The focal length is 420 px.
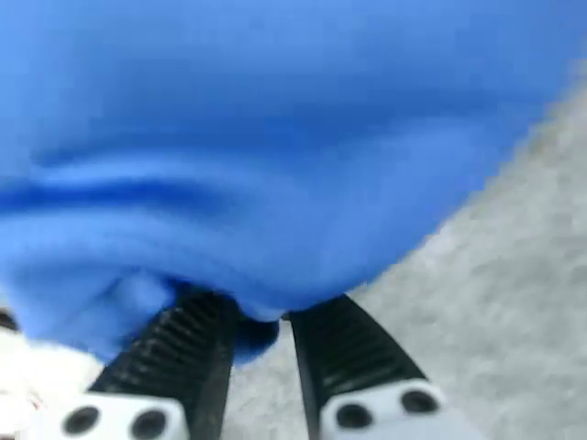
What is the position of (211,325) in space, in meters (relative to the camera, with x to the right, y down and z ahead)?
(-0.019, 0.027, 0.101)

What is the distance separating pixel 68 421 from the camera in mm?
71

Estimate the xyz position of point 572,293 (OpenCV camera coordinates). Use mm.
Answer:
(74, 21, 109)

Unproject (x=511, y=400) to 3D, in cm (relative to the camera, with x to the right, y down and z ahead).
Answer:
(7.6, 6.3, 14.2)

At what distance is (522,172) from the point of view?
9.2cm

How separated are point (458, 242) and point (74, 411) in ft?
0.301

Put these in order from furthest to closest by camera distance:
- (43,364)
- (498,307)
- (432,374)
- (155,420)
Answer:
(43,364), (432,374), (498,307), (155,420)

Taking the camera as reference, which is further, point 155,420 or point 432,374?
point 432,374

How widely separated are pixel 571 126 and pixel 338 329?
6.6 cm

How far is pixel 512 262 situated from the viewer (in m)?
0.107

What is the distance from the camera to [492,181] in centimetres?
9.5

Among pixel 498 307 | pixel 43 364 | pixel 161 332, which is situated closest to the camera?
pixel 161 332

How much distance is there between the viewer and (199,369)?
0.088 m

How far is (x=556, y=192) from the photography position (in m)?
0.093

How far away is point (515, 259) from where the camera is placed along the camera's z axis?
10.7cm

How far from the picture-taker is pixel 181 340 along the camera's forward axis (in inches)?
3.72

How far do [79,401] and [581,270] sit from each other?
0.382ft

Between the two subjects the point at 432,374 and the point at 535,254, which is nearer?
the point at 535,254

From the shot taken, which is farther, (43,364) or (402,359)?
(43,364)

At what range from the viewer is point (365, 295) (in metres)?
0.126

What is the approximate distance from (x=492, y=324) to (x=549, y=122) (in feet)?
0.208

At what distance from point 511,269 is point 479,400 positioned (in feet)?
0.207

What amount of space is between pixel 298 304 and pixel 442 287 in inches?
1.61
